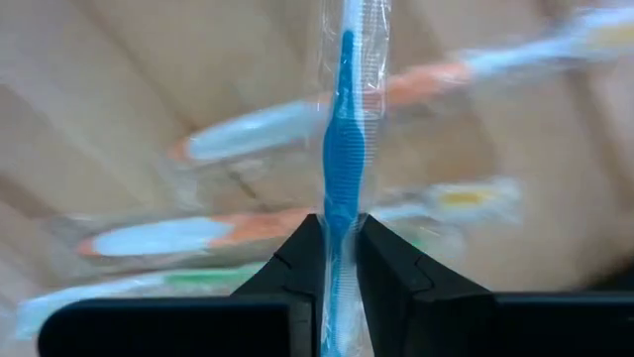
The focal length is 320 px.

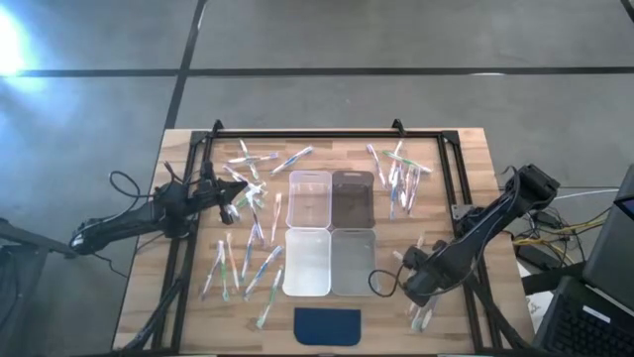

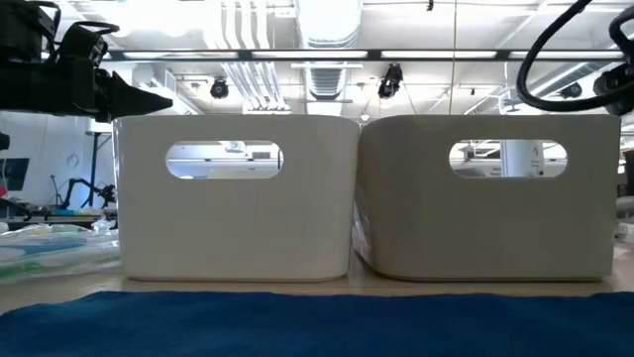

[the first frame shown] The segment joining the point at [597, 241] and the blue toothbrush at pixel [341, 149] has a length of 161 mm.
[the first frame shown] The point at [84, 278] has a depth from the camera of 155 mm.
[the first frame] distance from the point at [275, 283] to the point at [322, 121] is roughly 81 mm
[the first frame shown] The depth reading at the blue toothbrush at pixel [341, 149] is 92 mm.
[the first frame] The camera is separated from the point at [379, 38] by 119 mm.
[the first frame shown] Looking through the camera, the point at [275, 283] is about 63 mm away.
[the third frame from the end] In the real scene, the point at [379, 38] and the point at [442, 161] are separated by 60 mm, point to point.
